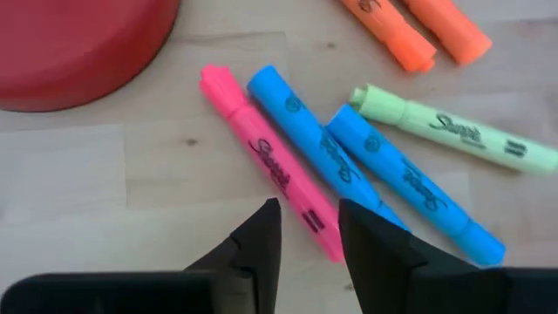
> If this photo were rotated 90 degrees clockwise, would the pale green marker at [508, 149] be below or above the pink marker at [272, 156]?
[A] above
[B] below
[B] below
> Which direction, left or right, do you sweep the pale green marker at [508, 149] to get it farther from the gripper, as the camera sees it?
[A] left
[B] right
[B] right
